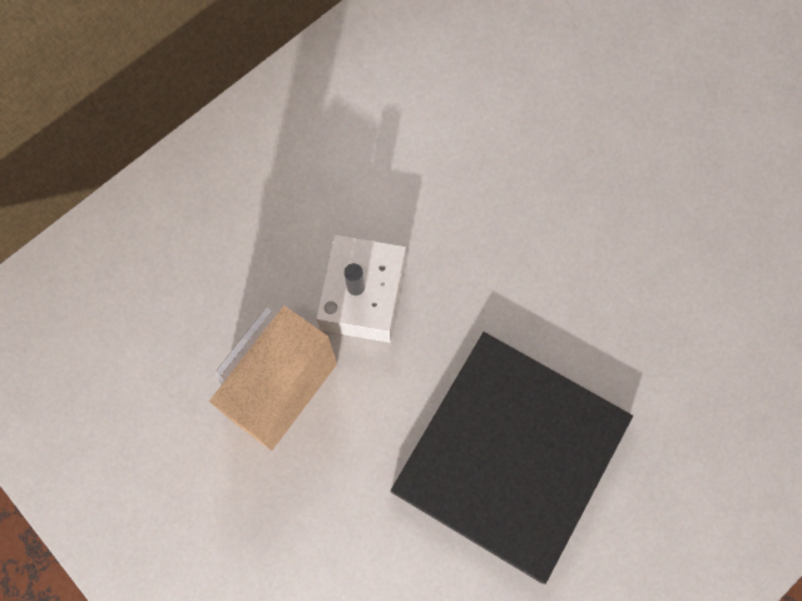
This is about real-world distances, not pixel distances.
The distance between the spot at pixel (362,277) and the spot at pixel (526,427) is 24.5cm.
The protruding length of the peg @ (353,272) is 5.2cm.
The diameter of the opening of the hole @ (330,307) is 1.6cm.
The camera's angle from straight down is 17°.
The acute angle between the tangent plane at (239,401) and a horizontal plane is 0°.
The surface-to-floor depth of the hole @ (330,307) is 1.5cm.
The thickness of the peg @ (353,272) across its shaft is 2.1cm.
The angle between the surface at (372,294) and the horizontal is 0°.
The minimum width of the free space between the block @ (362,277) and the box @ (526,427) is 8.8cm.
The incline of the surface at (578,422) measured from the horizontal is 0°.
